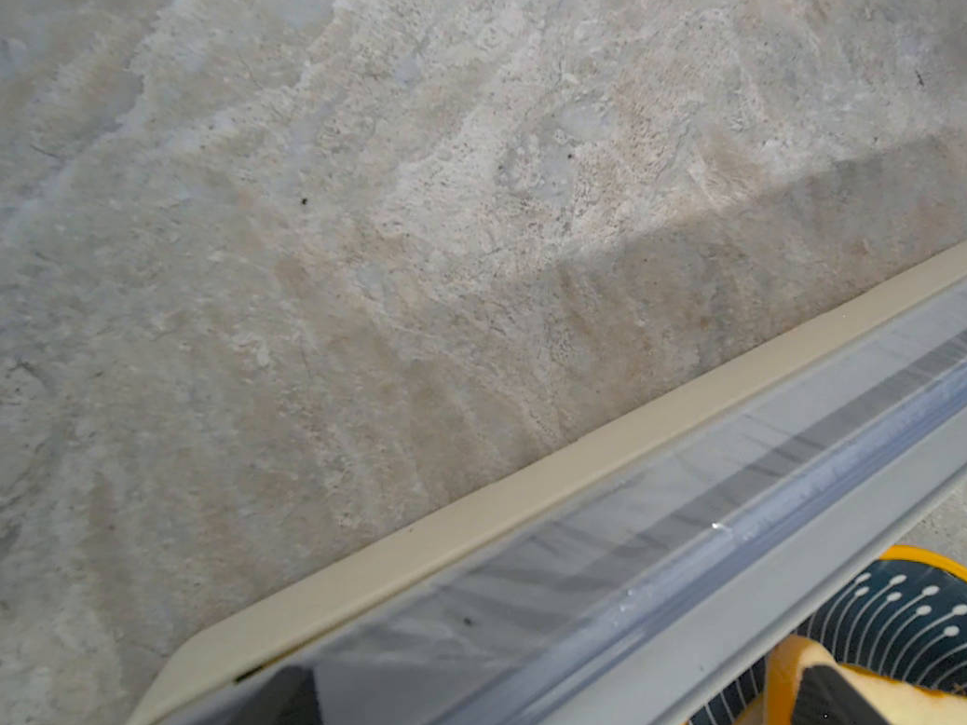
how far till the fingertips are even with the plate at [919, 622]
A: 0.046 m
B: 0.167 m
C: 0.087 m
C: 0.087 m
What side-to-side motion aligns the claw with the plate at [919, 622]?
A: 0.123 m left
B: 0.123 m right
B: 0.123 m right
